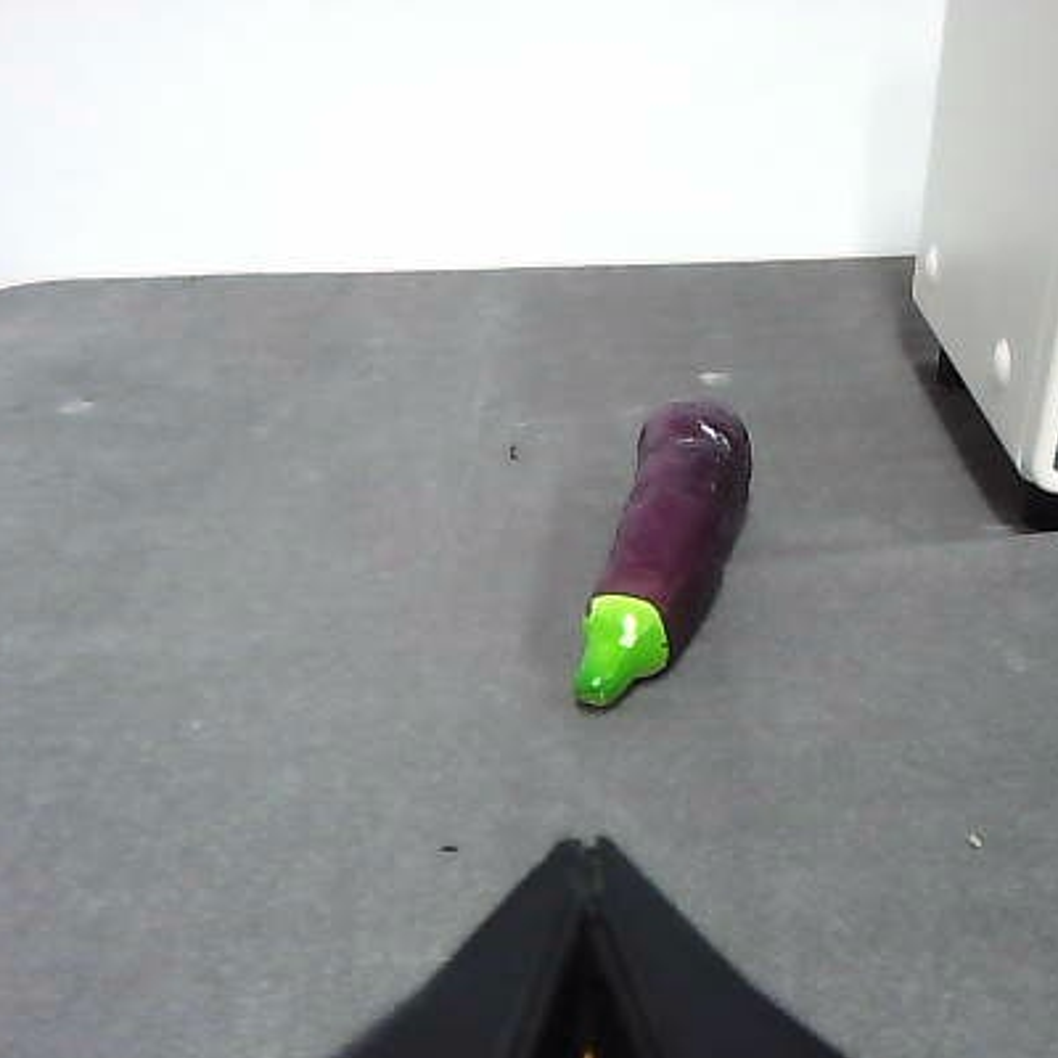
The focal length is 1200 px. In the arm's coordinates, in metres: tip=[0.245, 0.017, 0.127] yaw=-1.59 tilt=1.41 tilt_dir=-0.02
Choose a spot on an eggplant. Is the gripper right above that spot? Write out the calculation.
Eggplant: at (683, 514)
Spot straight below the gripper: below the picture
Gap right in the picture ≈ 0.031 m
Gap up in the picture ≈ 0.273 m
Picture right, in the arm's axes = (cos(yaw), sin(yaw)) = (cos(-1.59), sin(-1.59)) = (-0.019, -1.000)
Picture up, in the arm's axes = (-sin(yaw), cos(yaw)) = (1.000, -0.019)
Move = gap right × picture right + gap up × picture up = 0.031 × (-0.019, -1.000) + 0.273 × (1.000, -0.019) = (0.272, -0.036) m
Goal = tip + move = (0.245, 0.017) + (0.272, -0.036) = (0.517, -0.019) m
Length of the move = √(0.272² + (-0.036)²) = 0.274 m
Lined up (within 0.02 m)? 0.274 ≥ 0.02, so no
